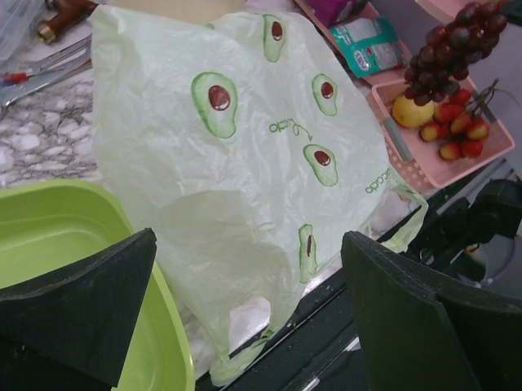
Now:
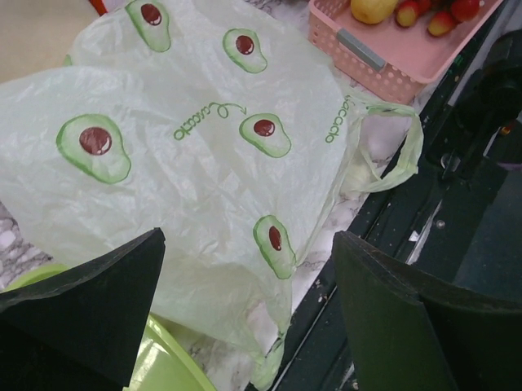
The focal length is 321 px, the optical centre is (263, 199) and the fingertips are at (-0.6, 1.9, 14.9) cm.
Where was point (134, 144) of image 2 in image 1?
[242, 116]
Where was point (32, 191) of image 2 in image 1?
[147, 108]
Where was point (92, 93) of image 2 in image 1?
[231, 62]
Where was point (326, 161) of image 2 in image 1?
[361, 205]
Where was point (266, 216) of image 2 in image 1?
[309, 224]
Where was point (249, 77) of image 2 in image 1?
[320, 115]
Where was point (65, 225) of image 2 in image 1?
[154, 150]
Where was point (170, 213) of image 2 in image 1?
[250, 182]
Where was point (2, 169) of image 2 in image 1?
[134, 79]
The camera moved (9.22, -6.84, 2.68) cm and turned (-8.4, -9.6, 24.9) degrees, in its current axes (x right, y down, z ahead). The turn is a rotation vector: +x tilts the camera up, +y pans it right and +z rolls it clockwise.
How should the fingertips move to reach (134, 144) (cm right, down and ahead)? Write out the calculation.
In image 1: (242, 116)
Lens distortion: small
Corrected for the turn = (242, 116) rotated by (8.4, 9.6, -24.9) degrees = (250, 71)
Disparity in x = 250 - 134 = 116 px
Pixels from centre = 250 - 263 = -13 px
Depth = (focal length * move right - pixels from centre * move ahead) / disparity = (321 * 9.22 - (-13) * 2.68) / 116 = (2959.62 - (-34.84)) / 116 = 2994.46 / 116 = 25.8 cm
Right of the camera = (x - centre x) * depth / focal length = (134 - 263) * 25.8 / 321 = -10.4 cm
Down from the camera = (y - centre y) * depth / focal length = (144 - 199) * 25.8 / 321 = -4.4 cm
Offset = (right, down, depth) - fingertips = (-10.4, -4.4, 25.8) - (-0.6, 1.9, 14.9) = (-9.8, -6.3, 10.9) cm
Would closing now pinch that exact spot? no
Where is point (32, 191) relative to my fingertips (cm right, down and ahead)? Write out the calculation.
In image 1: (147, 108)
Lens distortion: small
Corrected for the turn = (147, 108) rotated by (8.4, 9.6, -24.9) degrees = (163, 109)
Disparity in x = 163 - 32 = 131 px
Pixels from centre = 163 - 263 = -100 px
Depth = (focal length * move right - pixels from centre * move ahead) / disparity = (321 * 9.22 - (-100) * 2.68) / 131 = (2959.62 - (-268)) / 131 = 3227.62 / 131 = 24.6 cm
Right of the camera ~ -18.0 cm
Down from the camera ~ -0.7 cm
Offset = (right, down, depth) - fingertips = (-18.0, -0.7, 24.6) - (-0.6, 1.9, 14.9) = (-17.4, -2.6, 9.7) cm
Would closing now pinch that exact spot? no
